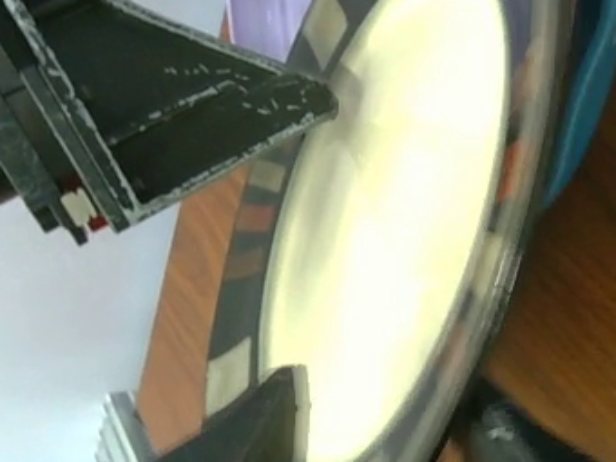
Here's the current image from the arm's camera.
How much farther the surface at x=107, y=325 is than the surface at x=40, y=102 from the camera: 35.0 cm.
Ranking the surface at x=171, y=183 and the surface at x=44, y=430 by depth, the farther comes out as the surface at x=44, y=430.
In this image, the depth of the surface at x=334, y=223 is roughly 23.2 cm.
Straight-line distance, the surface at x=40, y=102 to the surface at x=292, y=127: 7.4 cm.
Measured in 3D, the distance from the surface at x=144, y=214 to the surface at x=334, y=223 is 5.9 cm.
